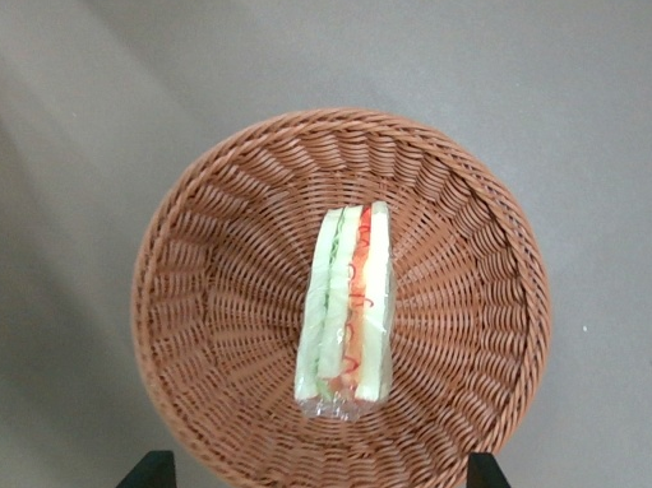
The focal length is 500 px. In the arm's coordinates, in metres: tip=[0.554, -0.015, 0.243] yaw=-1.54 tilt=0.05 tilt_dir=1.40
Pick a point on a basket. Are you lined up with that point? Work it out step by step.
Basket: at (226, 250)
Where the gripper would land: (350, 361)
Error right in the picture ≈ -0.103 m
Error up in the picture ≈ 0.057 m
Picture right, in the arm's axes = (cos(yaw), sin(yaw)) = (cos(-1.54), sin(-1.54)) = (0.031, -1.000)
Picture up, in the arm's axes = (-sin(yaw), cos(yaw)) = (1.000, 0.031)
Move = error right * picture right + error up * picture up = -0.103 * (0.031, -1.000) + 0.057 * (1.000, 0.031) = (0.054, 0.105) m
Target = tip + move = (0.554, -0.015) + (0.054, 0.105) = (0.608, 0.090) m
Length of the move = sqrt(0.054^2 + 0.105^2) = 0.118 m
Lined up (within 0.02 m)? 0.118 >= 0.02, so no
